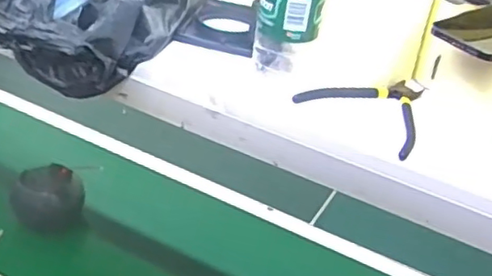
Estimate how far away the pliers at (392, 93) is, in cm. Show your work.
Edge pixels: (295, 94), (408, 156)
True span across the view ≈ 13.5 cm
Span in pixels = √((408 − 295)² + (156 − 94)²) = 129 px
Focal length ≈ 590 px
Depth = focal length × true span / span in pixels = 590 × 13.5 / 129 = 61.7 cm
